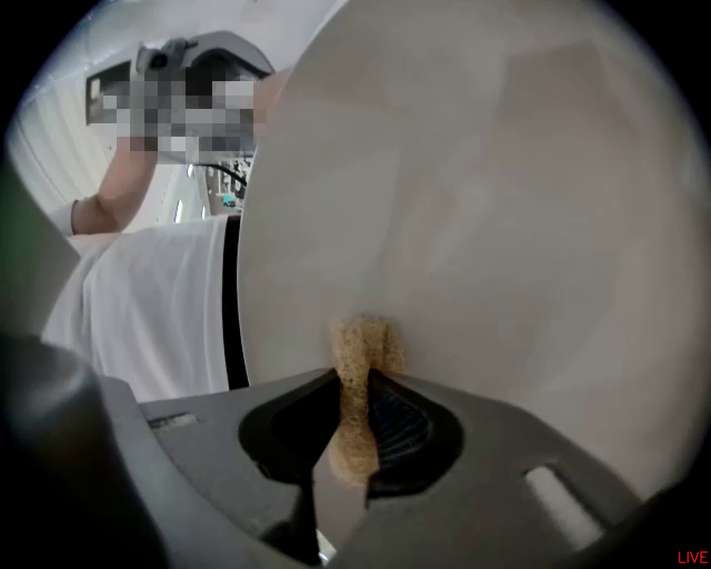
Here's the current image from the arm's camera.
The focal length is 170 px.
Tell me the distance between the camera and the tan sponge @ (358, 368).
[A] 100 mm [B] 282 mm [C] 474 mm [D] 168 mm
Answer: [A] 100 mm
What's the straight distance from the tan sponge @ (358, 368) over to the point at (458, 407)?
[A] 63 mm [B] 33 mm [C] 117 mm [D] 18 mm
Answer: [A] 63 mm
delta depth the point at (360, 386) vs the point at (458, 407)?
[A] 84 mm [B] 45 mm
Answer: [B] 45 mm
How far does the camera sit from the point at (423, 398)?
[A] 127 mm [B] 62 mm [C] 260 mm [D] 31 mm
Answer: [B] 62 mm
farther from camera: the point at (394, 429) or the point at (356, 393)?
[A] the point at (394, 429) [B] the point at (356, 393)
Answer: [B] the point at (356, 393)
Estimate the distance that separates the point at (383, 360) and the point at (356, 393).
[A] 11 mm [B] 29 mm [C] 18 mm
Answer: [B] 29 mm
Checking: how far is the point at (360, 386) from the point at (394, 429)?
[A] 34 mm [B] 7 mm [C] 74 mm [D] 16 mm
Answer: [A] 34 mm
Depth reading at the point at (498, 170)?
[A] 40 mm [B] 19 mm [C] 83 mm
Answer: [C] 83 mm
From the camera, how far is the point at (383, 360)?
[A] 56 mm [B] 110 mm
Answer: [B] 110 mm
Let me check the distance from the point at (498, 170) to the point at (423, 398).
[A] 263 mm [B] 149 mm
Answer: [B] 149 mm
